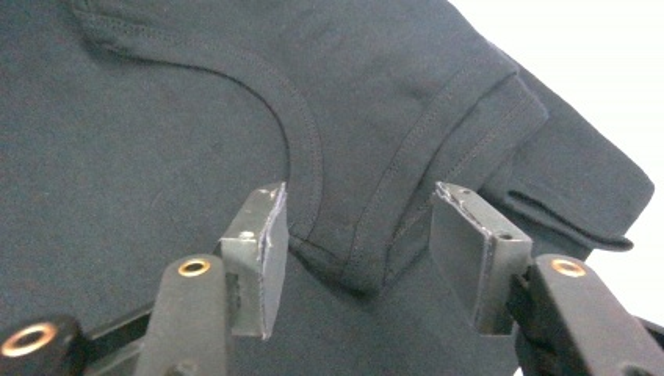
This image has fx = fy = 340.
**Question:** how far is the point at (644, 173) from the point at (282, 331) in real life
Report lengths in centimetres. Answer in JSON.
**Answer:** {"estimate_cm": 21.7}

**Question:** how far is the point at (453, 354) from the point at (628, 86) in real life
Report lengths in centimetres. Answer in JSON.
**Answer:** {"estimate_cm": 19.6}

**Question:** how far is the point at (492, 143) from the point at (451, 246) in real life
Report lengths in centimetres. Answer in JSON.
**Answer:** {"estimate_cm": 11.3}

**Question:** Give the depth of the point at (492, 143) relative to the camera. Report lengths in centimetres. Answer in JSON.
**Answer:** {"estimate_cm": 18.2}

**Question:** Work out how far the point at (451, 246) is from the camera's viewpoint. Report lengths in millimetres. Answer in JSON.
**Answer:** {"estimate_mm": 91}

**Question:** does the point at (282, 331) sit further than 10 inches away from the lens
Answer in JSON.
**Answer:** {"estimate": false}

